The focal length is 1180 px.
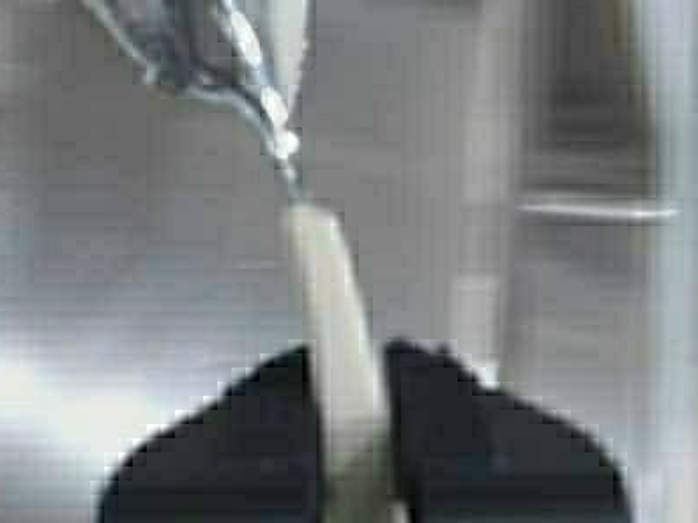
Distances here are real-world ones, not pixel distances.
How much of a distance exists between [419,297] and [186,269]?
0.07 meters

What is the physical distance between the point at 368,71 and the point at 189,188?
66 mm

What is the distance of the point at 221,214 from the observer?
366 mm

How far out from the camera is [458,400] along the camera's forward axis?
0.355 feet

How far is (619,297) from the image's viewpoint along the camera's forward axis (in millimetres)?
719

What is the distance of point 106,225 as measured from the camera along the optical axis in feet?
1.20

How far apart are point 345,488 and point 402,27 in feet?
0.90

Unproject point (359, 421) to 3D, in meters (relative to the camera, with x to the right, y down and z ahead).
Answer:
(0.001, 0.016, 0.115)

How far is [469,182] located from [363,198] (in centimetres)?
3.3

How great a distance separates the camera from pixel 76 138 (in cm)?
37.0

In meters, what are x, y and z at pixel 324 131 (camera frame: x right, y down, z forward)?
(-0.008, -0.040, 0.365)

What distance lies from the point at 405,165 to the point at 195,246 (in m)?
0.07

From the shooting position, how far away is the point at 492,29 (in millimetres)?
359

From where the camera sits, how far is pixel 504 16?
1.180 feet

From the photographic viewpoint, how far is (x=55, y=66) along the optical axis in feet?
1.22

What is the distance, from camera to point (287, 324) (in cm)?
35.6

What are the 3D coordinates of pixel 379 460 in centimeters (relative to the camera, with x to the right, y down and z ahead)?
(0.3, 1.9, 11.3)

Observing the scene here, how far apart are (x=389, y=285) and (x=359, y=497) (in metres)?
0.23
